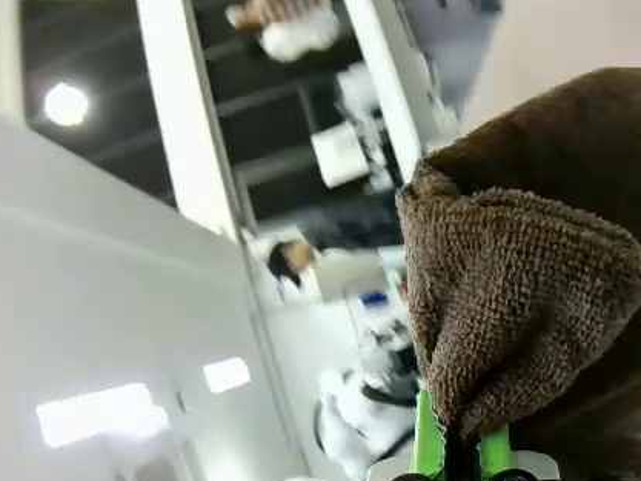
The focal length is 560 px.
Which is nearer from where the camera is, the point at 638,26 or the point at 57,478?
the point at 638,26

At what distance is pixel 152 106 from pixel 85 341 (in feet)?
13.037

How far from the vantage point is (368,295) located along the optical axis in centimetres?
591.0

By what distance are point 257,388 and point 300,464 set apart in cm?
107.3

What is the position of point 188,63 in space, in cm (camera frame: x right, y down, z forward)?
(-151.3, -201.1, 606.1)

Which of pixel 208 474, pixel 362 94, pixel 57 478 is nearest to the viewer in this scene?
pixel 57 478

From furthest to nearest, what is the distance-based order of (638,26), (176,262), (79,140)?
(79,140)
(176,262)
(638,26)

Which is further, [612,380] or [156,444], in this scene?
[156,444]

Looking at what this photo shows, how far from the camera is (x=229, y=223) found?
5.914 metres

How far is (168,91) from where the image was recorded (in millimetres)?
6047

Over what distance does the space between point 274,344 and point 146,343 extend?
2560 mm

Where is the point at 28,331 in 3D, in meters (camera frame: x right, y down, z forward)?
(-1.307, 0.392, 2.251)

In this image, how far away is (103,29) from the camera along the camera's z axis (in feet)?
20.029

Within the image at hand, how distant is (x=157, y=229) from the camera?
417.7 centimetres

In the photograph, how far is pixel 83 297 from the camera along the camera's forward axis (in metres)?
2.824

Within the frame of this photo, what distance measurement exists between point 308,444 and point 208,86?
4.121m

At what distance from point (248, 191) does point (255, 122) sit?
0.798 m

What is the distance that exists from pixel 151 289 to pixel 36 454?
1.804m

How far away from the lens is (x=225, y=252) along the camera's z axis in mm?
5713

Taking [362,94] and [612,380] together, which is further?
[362,94]

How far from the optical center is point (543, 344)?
0.353 ft

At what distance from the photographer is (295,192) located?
6353 millimetres

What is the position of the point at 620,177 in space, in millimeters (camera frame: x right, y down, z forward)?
(70, -15, 118)
